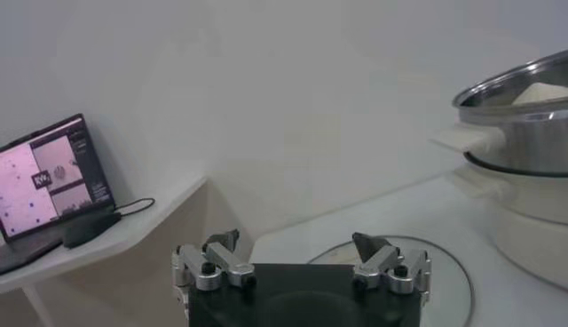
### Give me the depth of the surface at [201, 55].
68.5 cm

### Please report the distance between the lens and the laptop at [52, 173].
76.1 cm

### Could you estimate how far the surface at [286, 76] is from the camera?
67.9 cm

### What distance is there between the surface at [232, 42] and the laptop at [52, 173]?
58.1 cm

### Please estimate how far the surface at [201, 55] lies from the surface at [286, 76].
20.7 cm

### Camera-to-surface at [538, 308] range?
31.7 cm

